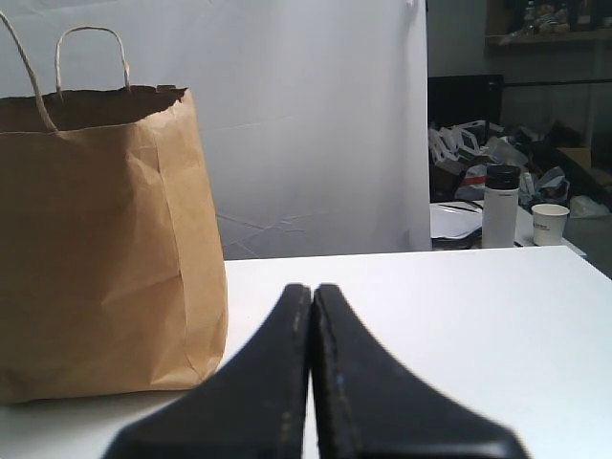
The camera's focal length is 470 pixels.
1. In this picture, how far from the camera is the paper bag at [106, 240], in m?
0.366 m
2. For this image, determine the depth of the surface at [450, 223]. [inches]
47.6 in
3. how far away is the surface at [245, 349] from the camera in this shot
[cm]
8.4 cm
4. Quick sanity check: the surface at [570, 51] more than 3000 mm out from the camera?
yes
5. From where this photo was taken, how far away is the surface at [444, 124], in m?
3.839 m
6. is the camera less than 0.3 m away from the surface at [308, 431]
no
